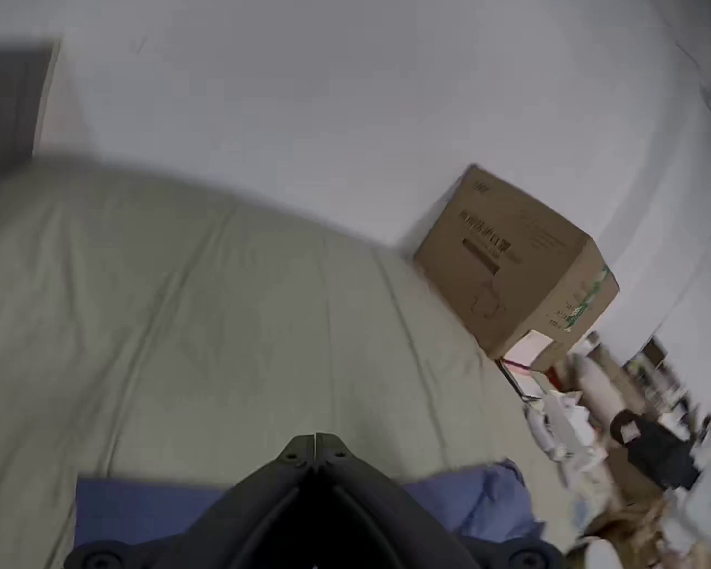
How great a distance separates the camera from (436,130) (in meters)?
1.05

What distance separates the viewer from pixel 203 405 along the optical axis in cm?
30.8

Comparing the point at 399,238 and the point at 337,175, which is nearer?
the point at 337,175

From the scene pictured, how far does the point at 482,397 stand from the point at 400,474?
39.7 cm

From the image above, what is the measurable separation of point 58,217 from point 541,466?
1204 millimetres

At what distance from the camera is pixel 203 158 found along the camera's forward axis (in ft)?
2.77

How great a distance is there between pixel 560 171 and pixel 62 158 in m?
2.04

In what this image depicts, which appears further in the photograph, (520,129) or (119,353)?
(520,129)

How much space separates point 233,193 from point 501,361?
1017 millimetres

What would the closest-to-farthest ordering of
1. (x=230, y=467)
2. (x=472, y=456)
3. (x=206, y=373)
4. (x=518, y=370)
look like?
(x=230, y=467) → (x=206, y=373) → (x=472, y=456) → (x=518, y=370)

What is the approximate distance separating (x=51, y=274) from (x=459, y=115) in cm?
126.5

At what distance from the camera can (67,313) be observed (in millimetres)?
278

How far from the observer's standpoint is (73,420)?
197 mm

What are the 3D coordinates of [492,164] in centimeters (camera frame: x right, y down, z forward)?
(59.0, -51.0, 120.2)

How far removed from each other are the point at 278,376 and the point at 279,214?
653 millimetres

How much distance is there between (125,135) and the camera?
698mm

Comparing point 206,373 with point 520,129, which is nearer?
point 206,373

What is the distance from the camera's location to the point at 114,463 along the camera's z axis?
0.640 feet

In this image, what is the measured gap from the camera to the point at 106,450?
0.20 meters

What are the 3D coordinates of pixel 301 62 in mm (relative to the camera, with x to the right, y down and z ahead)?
(-135, -668, 775)

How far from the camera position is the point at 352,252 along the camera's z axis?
0.98 meters

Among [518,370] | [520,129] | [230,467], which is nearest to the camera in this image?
[230,467]

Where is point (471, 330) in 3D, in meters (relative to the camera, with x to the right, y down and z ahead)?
(0.403, 0.151, 1.027)
